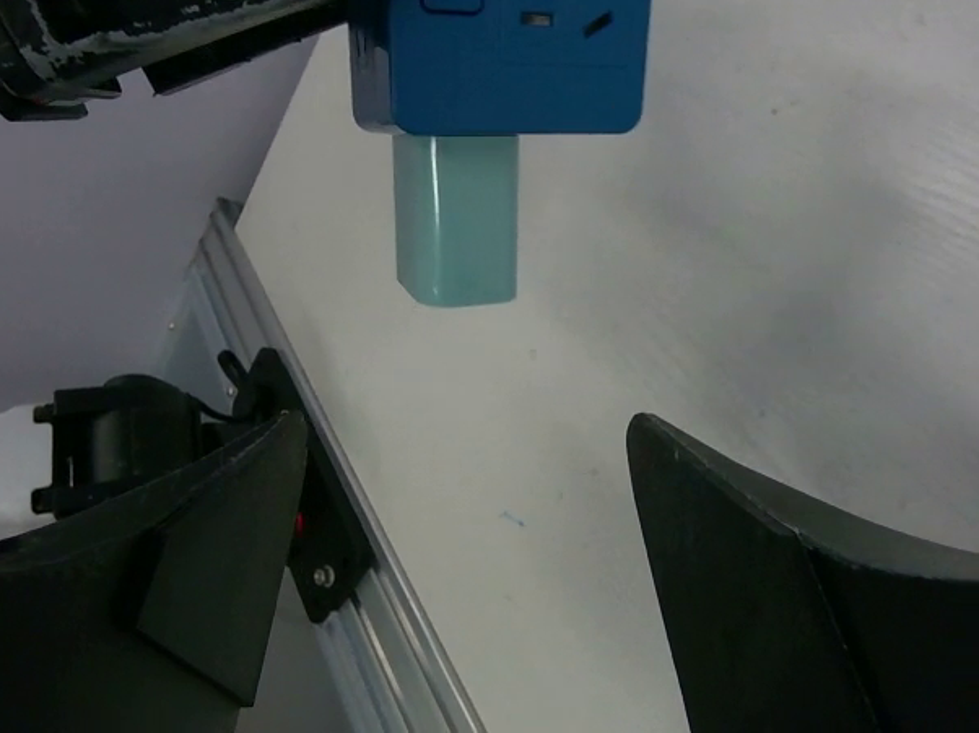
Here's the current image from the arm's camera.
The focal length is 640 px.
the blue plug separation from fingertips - 8.3 cm
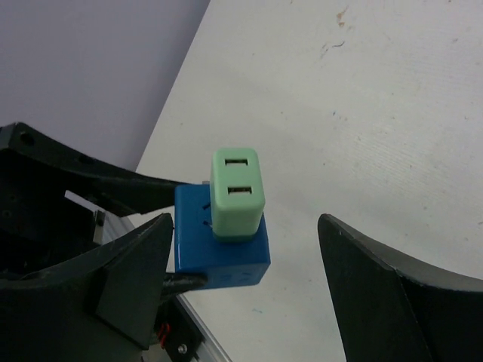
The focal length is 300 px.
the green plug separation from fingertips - 1.4 cm
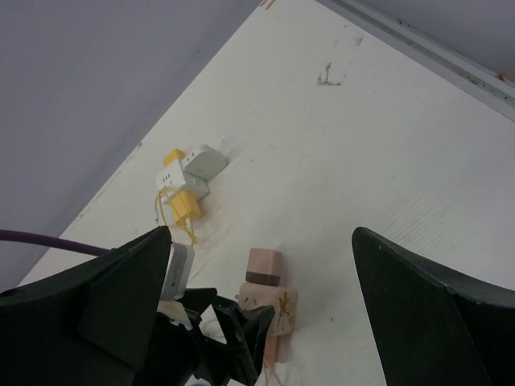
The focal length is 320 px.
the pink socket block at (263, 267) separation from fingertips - 26.6 cm
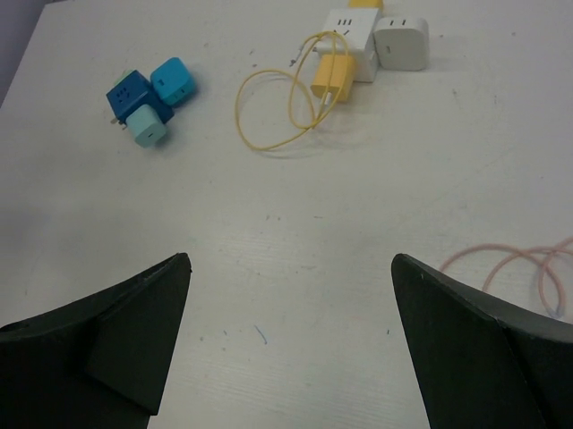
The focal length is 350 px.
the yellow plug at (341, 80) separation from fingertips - 29.4 cm
